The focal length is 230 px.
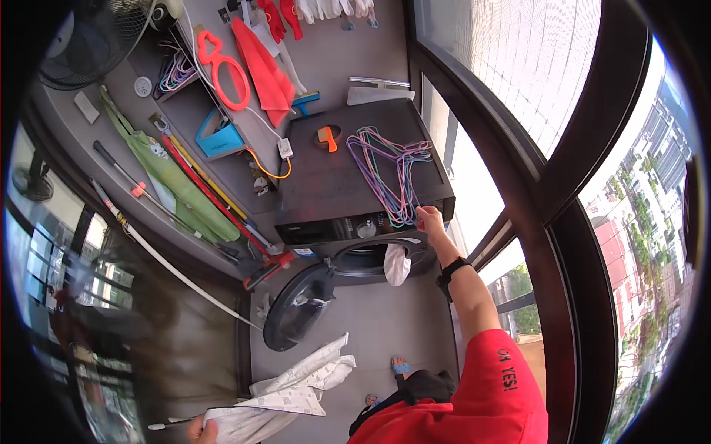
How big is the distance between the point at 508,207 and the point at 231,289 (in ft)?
5.31

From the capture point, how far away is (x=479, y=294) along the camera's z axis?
0.35m

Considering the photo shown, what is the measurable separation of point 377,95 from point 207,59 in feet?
2.48

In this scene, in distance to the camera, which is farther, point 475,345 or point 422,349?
point 422,349

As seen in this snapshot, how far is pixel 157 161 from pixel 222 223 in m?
0.41

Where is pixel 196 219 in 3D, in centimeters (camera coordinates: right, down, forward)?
(-73.4, 3.1, 87.2)

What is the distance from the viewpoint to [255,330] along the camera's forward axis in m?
1.36

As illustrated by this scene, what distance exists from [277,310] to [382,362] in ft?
2.75

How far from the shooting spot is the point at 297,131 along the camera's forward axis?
3.091 feet

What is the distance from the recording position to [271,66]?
67.1cm

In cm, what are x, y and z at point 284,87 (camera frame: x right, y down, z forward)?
(-27.2, -48.5, 75.7)

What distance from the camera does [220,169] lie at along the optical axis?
816mm

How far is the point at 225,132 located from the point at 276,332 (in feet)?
2.49

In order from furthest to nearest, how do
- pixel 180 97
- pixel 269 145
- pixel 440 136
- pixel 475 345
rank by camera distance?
pixel 440 136
pixel 269 145
pixel 180 97
pixel 475 345

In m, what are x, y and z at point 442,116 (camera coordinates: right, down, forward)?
(0.468, -0.515, 1.081)

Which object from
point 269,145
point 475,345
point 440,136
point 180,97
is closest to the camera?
point 475,345

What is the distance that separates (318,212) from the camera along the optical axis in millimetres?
715

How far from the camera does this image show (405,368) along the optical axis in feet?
3.54

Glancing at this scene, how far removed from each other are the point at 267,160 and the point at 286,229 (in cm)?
29.7

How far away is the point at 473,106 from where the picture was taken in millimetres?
468

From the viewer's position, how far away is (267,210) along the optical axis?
115.0cm

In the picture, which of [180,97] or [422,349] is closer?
[180,97]

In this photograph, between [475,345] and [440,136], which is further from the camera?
[440,136]
